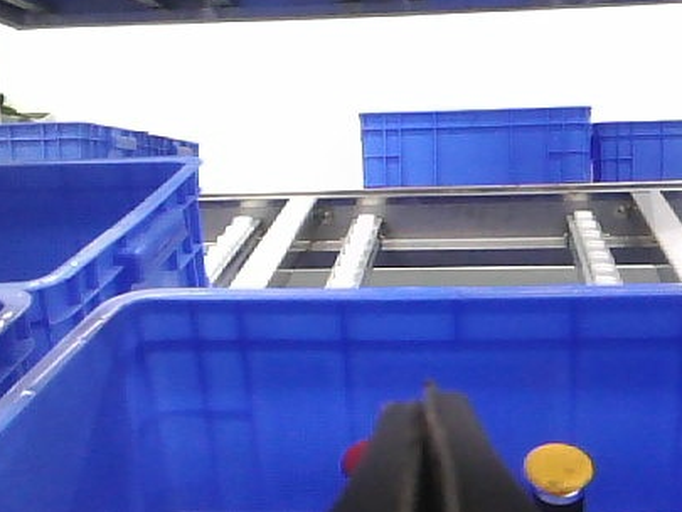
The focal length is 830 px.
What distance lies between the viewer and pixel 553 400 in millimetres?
505

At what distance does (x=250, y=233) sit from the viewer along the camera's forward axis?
116.7 centimetres

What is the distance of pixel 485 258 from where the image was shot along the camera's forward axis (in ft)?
3.751

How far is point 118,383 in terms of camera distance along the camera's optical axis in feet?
1.679

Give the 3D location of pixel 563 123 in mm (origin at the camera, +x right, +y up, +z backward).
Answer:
(406, 242, -1484)

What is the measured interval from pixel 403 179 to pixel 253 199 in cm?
41.6

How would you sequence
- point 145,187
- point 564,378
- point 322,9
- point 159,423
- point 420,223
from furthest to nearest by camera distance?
point 322,9 > point 420,223 > point 145,187 > point 159,423 > point 564,378

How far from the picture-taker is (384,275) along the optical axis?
3.767 ft

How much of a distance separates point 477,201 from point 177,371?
2.353 ft

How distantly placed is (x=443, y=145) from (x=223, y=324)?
3.524 ft

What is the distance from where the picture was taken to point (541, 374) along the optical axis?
50.0cm

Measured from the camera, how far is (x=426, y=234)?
1198mm

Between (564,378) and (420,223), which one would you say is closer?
(564,378)

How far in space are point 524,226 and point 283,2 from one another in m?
1.203

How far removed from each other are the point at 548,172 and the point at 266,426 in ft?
3.580

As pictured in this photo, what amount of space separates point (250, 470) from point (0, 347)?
0.563 ft

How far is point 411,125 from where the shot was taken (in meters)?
1.530

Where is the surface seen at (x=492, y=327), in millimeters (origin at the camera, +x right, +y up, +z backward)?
(91, -43, -493)

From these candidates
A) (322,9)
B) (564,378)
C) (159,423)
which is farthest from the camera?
(322,9)

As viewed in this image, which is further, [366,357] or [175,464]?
[175,464]

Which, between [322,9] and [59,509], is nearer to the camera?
[59,509]

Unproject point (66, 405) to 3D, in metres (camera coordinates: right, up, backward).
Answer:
(-0.142, -0.078, -0.452)

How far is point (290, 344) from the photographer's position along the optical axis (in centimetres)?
51.7
